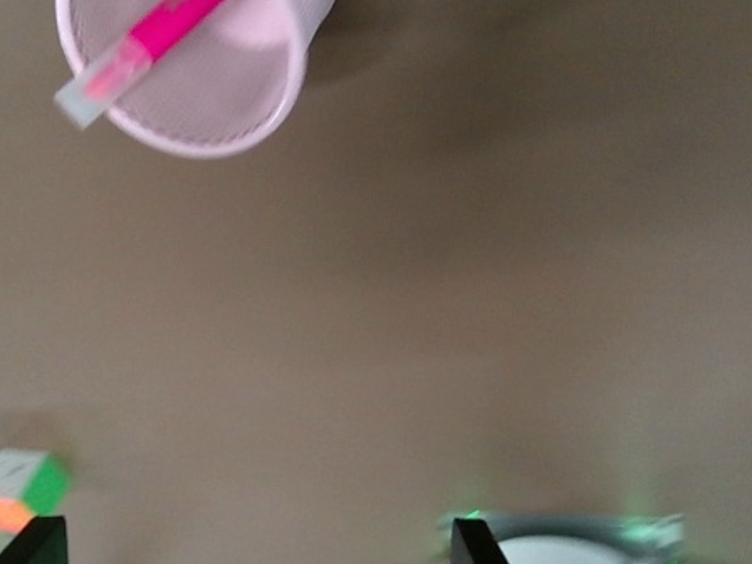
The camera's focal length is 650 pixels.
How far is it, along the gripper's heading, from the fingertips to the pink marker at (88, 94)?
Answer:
about 82mm
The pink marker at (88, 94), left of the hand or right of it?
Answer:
left
